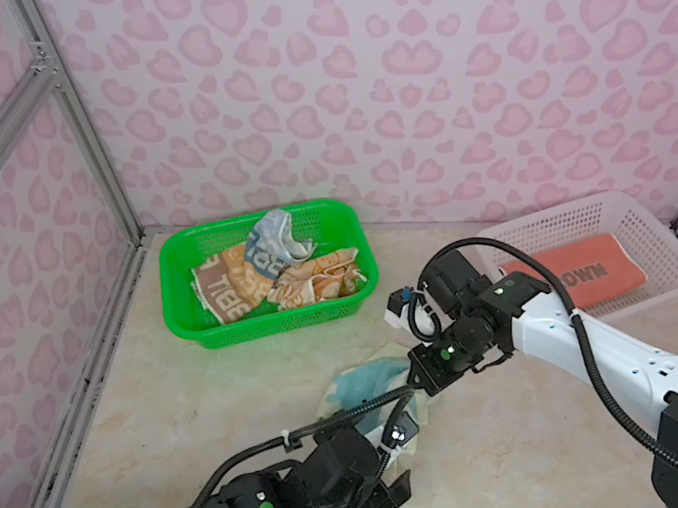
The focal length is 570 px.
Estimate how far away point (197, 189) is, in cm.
119.2
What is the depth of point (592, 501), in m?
0.861
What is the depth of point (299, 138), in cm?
110.0
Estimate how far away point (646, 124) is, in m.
1.081
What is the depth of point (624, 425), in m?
0.472
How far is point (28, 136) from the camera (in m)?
0.939
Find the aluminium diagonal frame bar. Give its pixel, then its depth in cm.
(32, 96), 87.2 cm
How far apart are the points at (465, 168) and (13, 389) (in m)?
0.877
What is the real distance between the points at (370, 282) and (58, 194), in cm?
57.0
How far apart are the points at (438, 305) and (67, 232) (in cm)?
73.0
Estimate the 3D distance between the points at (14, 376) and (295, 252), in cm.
50.3
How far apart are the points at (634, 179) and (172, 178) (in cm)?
94.7
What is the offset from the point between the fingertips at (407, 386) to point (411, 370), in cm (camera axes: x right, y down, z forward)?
0.1, -4.1, -10.3
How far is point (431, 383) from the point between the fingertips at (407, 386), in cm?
12.0
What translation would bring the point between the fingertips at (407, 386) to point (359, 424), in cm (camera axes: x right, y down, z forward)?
-6.8, 2.7, -11.9
